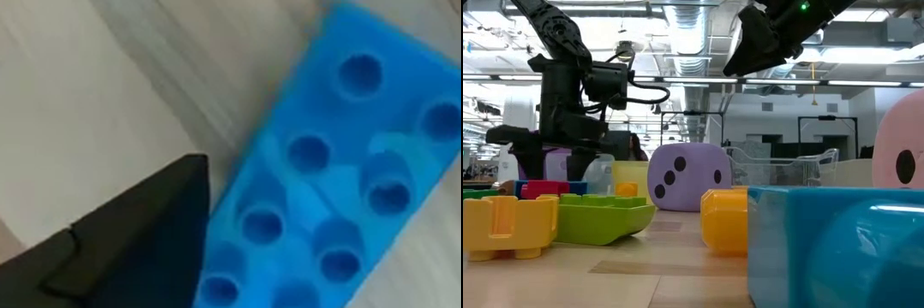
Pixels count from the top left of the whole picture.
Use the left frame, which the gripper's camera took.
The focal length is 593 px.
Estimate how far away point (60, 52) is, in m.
0.105
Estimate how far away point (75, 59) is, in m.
0.106
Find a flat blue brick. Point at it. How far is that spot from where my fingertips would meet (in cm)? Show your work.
Where the fingertips would meet: pixel (355, 181), depth ~ 11.0 cm
Flat blue brick: pixel (334, 228), depth ~ 10.6 cm
Forward = object depth - fingertip depth = 10.6 - 11.0 = -0.4 cm
Right of the fingertips ~ -0.4 cm
Down from the fingertips ~ 0.8 cm
Distance = sqrt(forward**2 + right**2 + down**2) = sqrt((-0.4)**2 + (-0.4)**2 + 0.8**2) = 1.0 cm
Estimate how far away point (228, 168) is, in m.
0.113
